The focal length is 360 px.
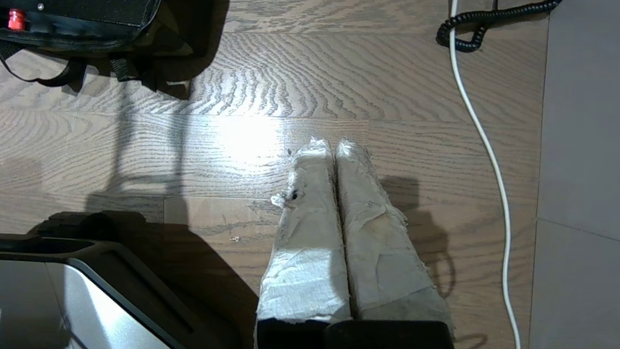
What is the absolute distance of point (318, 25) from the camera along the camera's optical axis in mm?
564

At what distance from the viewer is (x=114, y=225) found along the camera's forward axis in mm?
568

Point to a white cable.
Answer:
[489, 149]

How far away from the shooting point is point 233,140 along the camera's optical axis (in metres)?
0.571

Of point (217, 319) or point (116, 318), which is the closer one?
point (116, 318)

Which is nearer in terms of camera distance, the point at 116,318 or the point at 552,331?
the point at 116,318

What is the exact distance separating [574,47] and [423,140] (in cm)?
24.0

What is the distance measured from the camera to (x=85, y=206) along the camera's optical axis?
575 millimetres

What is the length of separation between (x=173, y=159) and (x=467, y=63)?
0.496 m

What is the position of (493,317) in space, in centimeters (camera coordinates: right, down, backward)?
(30.4, 23.7, -59.4)

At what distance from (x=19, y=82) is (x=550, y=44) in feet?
2.799

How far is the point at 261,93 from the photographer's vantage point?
1.864 ft

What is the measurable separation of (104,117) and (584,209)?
724 mm

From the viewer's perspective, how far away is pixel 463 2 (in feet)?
1.837

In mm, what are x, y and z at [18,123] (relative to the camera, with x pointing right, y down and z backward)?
(-480, -84, -568)

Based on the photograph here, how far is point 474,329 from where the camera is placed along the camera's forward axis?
0.595 meters

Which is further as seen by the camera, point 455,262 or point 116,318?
point 455,262

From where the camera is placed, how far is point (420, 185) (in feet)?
1.889
